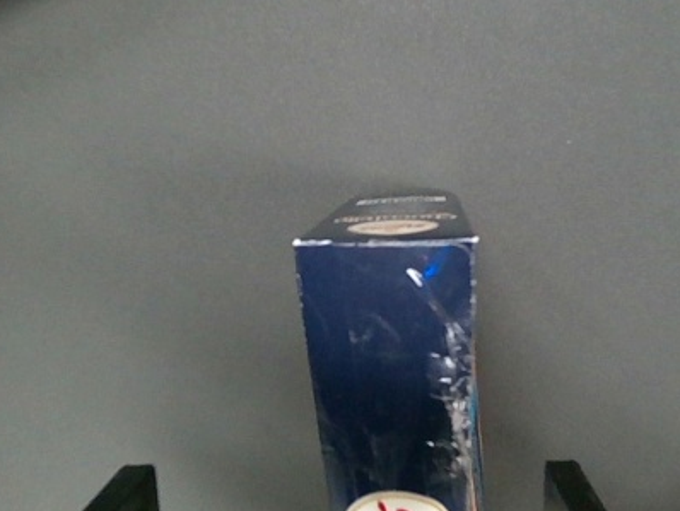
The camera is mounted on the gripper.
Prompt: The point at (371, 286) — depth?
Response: About 130 millimeters.

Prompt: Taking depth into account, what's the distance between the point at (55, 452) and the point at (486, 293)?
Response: About 180 millimeters.

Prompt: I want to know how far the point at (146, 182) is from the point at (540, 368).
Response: About 162 millimeters.

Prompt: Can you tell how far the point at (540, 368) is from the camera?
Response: About 248 millimeters.

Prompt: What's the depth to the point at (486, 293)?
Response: About 242 millimeters.

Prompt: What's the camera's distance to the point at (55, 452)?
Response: About 271 millimeters.

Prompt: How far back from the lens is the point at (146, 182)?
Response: About 246 millimeters.

